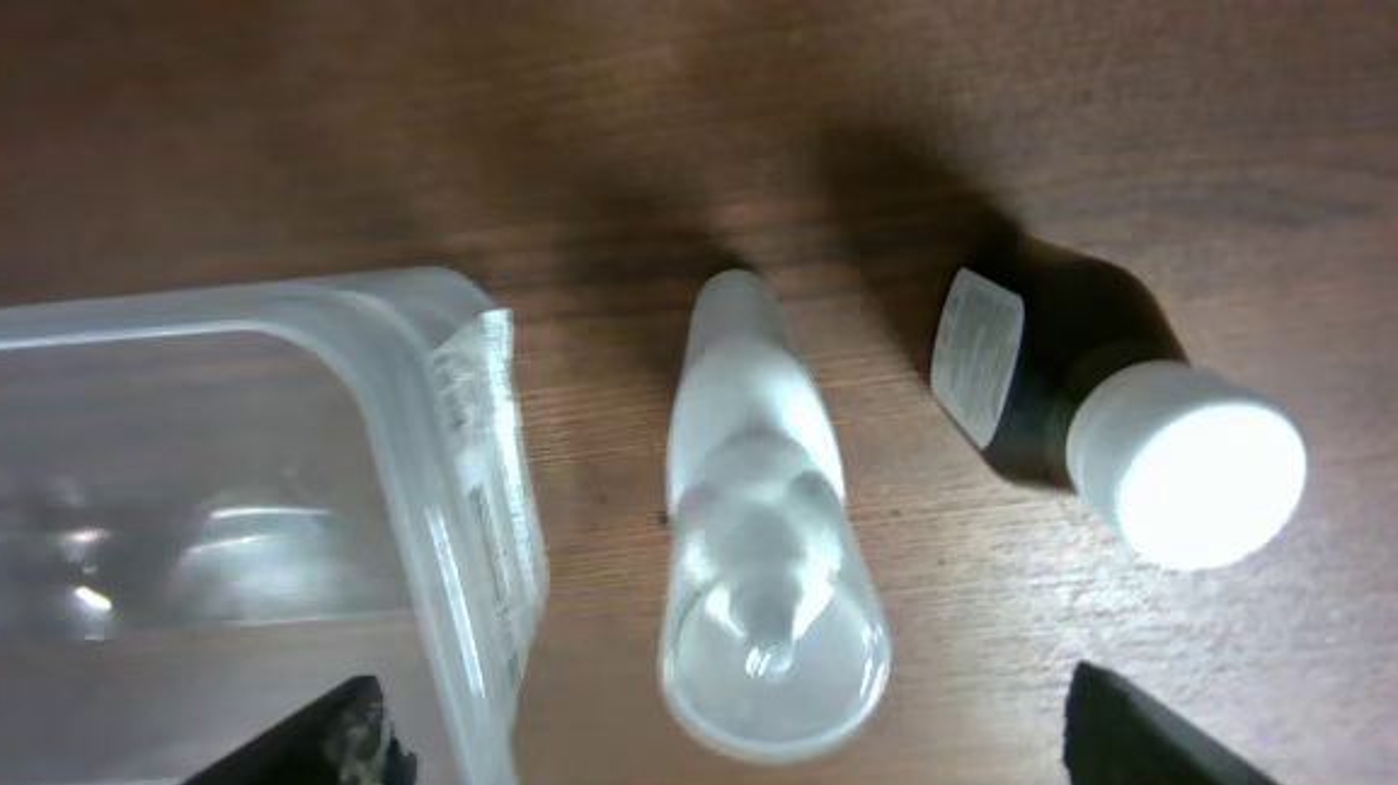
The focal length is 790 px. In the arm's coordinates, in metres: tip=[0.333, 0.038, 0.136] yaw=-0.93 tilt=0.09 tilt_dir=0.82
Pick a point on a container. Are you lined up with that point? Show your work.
Container: pixel (233, 519)
Going straight down, the gripper lands at: (698, 663)
Offset right in the picture ≈ -0.156 m
Offset up in the picture ≈ -0.049 m (measured in the arm's xy plane; from this camera angle, the point appears above the landing spot)
Picture right, in the arm's axes = (cos(yaw), sin(yaw)) = (cos(-0.93), sin(-0.93)) = (0.598, -0.802)
Picture up, in the arm's axes = (-sin(yaw), cos(yaw)) = (0.802, 0.598)
Move = offset right × picture right + offset up × picture up = -0.156 × (0.598, -0.802) + (-0.049) × (0.802, 0.598) = (-0.133, 0.096) m
Goal = tip + move = (0.333, 0.038) + (-0.133, 0.096) = (0.200, 0.134) m
Distance to move = √((-0.133)² + 0.096²) = 0.164 m
Lined up (within 0.02 m)? 0.164 ≥ 0.02, so no
